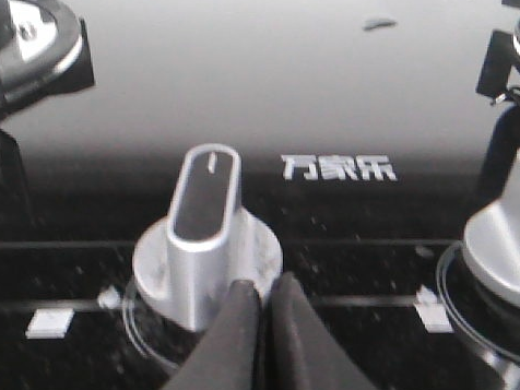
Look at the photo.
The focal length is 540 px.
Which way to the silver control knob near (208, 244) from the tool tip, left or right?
Left.
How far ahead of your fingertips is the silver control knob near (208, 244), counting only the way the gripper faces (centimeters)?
2.3 centimeters.
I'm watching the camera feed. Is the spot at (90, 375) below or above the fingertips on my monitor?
Below.
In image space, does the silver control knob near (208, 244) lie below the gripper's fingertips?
No.
